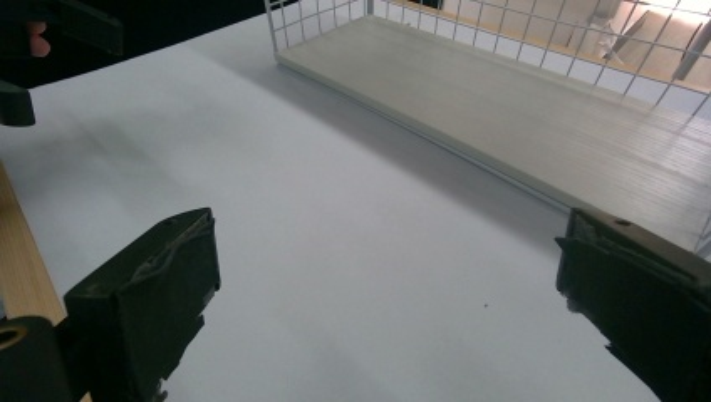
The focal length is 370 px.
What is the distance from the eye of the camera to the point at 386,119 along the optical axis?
1.076ft

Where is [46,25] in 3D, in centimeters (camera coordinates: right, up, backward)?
(-21.0, 11.9, -24.7)

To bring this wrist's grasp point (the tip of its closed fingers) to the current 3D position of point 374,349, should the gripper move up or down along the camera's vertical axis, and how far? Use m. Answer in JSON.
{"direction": "down", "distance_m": 0.072}

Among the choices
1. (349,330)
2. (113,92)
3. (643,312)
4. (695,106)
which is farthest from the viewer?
(113,92)

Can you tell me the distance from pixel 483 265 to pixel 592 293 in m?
0.146

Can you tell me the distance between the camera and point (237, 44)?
454mm

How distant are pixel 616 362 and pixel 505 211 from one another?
0.104 m

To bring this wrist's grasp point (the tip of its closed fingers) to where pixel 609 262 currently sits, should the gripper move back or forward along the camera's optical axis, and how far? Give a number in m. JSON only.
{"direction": "back", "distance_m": 0.038}

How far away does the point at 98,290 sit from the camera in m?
0.057

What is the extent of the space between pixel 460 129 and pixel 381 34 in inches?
7.72

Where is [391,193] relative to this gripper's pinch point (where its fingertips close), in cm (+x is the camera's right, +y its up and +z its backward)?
(1.8, 1.2, -15.5)

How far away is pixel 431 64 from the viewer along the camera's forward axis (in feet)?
1.198

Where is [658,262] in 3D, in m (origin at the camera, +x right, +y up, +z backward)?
(0.057, -0.012, -0.068)

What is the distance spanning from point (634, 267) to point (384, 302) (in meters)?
0.151

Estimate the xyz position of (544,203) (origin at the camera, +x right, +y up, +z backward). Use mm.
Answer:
(132, -2, -252)

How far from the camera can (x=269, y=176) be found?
0.285 meters

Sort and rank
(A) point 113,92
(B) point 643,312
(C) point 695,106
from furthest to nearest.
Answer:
1. (A) point 113,92
2. (C) point 695,106
3. (B) point 643,312

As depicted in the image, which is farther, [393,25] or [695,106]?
[393,25]

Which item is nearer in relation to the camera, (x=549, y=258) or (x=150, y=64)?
(x=549, y=258)

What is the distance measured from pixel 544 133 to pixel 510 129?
2.5 cm

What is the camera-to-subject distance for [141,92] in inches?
15.00

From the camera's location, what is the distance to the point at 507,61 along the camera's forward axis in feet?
1.201

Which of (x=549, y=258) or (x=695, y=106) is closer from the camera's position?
(x=549, y=258)

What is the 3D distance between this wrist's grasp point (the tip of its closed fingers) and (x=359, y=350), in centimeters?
10.7

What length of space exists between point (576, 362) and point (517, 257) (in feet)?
0.211

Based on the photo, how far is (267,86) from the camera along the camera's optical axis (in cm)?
37.9

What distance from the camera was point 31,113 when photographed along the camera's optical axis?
190mm
